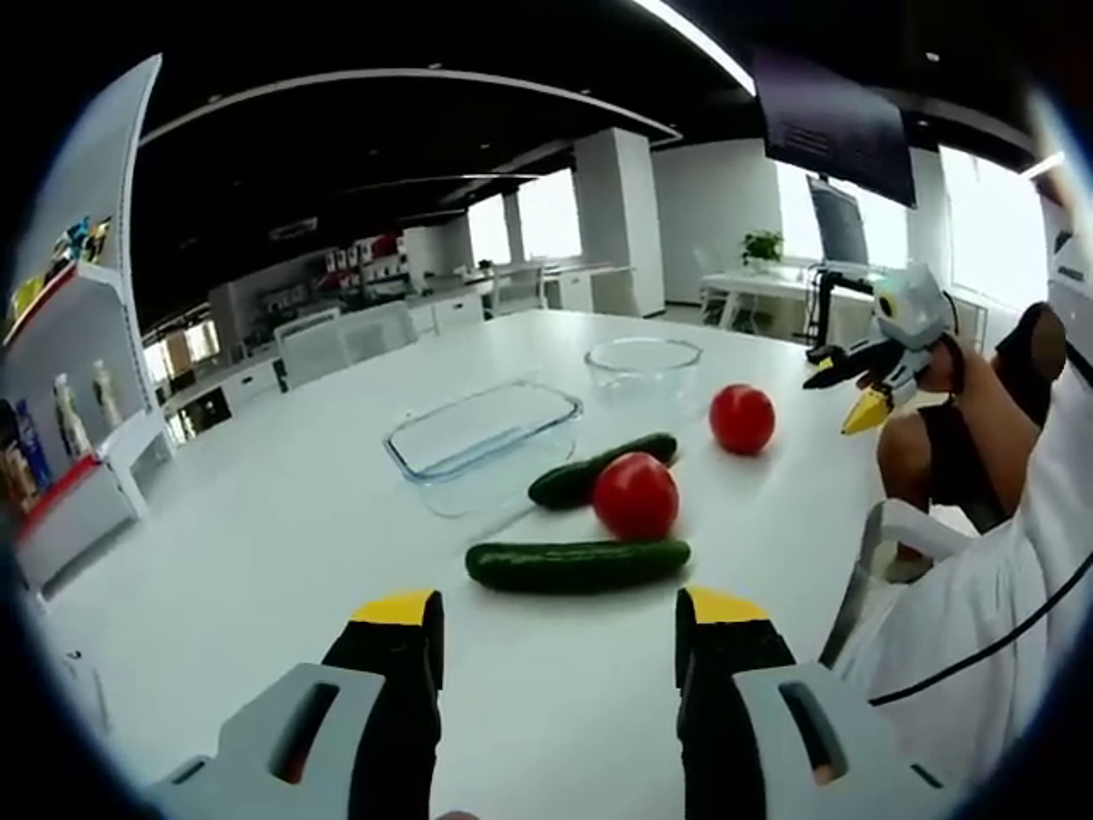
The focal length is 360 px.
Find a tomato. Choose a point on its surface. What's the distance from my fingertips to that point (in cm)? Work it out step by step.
Where the fingertips would meet: at (551, 554), depth ≈ 12.4 cm
Tomato: at (636, 494), depth ≈ 24.9 cm
Ahead = object depth − fingertip depth = 24.9 − 12.4 = 12.5 cm
Right of the fingertips ≈ 5.8 cm
Down from the fingertips ≈ 0.6 cm
Straight-line distance = √(ahead² + right² + down²) = √(12.5² + 5.8² + 0.6²) = 13.8 cm
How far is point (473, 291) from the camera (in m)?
2.70
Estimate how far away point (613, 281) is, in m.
3.81
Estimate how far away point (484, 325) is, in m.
1.21
